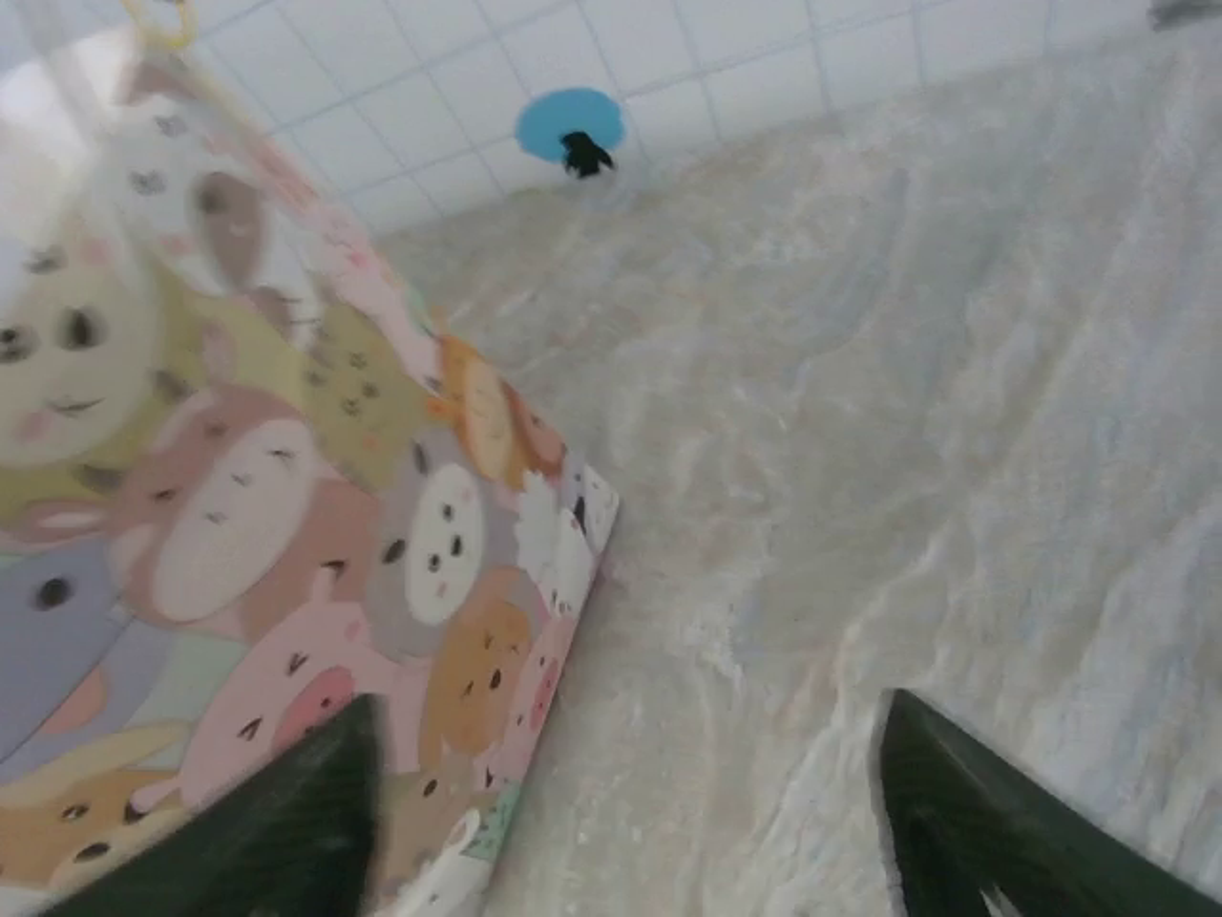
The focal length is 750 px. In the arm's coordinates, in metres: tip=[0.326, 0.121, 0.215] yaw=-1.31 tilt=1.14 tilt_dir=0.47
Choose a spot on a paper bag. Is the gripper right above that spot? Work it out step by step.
Paper bag: pixel (249, 478)
Where the gripper would land: (894, 903)
Error right in the image ≈ -0.091 m
Error up in the image ≈ 0.065 m
Image right, in the arm's axes = (cos(yaw), sin(yaw)) = (cos(-1.31), sin(-1.31)) = (0.258, -0.966)
Image up, in the arm's axes = (-sin(yaw), cos(yaw)) = (0.966, 0.258)
Move = error right × image right + error up × image up = -0.091 × (0.258, -0.966) + 0.065 × (0.966, 0.258) = (0.039, 0.105) m
Goal = tip + move = (0.326, 0.121) + (0.039, 0.105) = (0.365, 0.226) m
Length of the move = √(0.039² + 0.105²) = 0.112 m
Lined up (within 0.02 m)? 0.112 ≥ 0.02, so no
